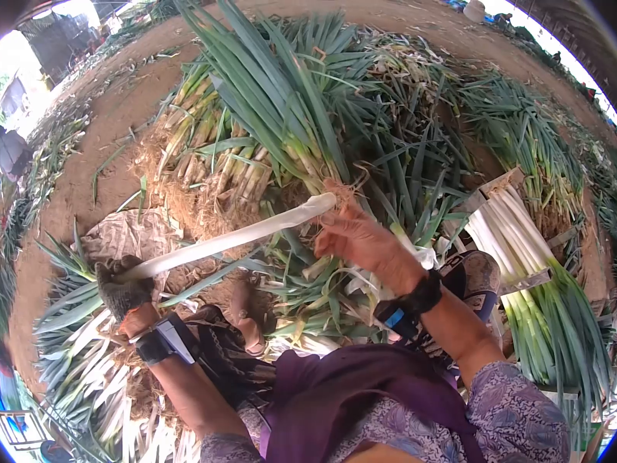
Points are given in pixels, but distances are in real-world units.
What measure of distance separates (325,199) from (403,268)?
0.443ft

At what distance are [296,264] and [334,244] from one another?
1.430ft

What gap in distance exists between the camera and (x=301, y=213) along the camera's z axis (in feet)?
0.940

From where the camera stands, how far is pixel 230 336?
1.317 ft

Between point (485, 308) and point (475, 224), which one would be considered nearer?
point (485, 308)

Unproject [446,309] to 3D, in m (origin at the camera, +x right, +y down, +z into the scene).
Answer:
(0.183, 0.100, 0.261)

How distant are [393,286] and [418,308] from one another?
49 millimetres

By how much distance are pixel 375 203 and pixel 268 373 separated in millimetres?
567

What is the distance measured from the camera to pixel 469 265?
33.7 centimetres

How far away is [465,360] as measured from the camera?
0.236 m

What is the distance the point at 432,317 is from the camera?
0.906ft

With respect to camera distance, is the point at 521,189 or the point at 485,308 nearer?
the point at 485,308

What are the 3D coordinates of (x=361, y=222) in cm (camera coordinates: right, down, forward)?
(6.4, -1.1, 28.1)

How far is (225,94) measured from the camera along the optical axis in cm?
53.7

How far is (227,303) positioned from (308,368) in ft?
1.415

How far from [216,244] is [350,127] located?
713mm

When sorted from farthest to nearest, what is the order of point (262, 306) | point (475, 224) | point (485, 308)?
point (262, 306)
point (475, 224)
point (485, 308)

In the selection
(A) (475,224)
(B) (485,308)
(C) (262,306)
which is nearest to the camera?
(B) (485,308)

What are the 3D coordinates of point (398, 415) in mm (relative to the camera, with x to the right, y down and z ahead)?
(99, 198, 186)

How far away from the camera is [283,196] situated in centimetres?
71.9

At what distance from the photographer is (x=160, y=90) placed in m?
1.268

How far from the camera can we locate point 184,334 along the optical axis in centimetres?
23.8
